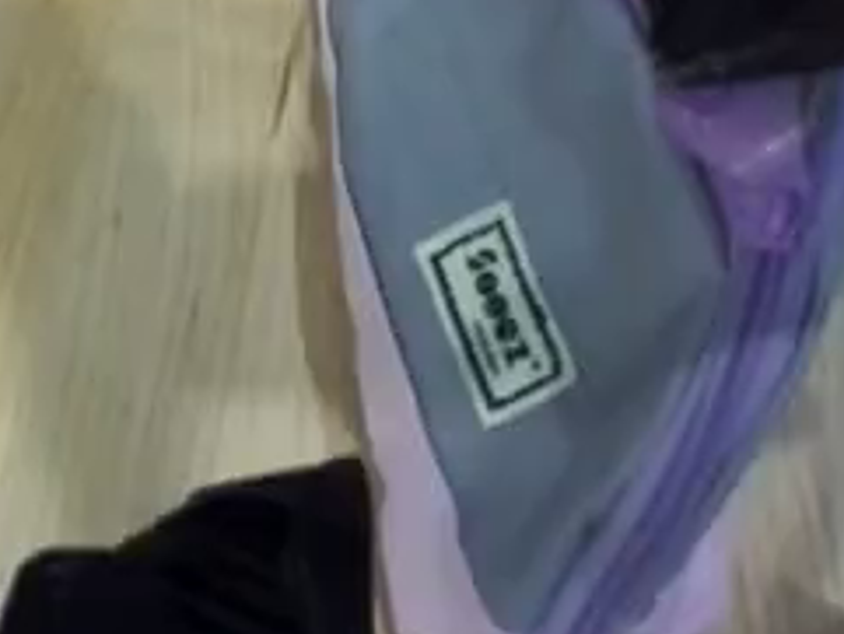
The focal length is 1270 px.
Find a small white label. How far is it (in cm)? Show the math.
Position in the image: (509, 348)
Opposite edges: (459, 223), (533, 408)
Apparent size = sqrt((533 - 459)^2 + (408 - 223)^2) = 199 px
Actual size: about 4.0 cm
Distance = focal length * actual size / apparent size = 1270 * 4.0 / 199 = 25.5 cm
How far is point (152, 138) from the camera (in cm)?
31.8
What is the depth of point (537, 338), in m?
0.235
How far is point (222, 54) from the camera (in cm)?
33.1
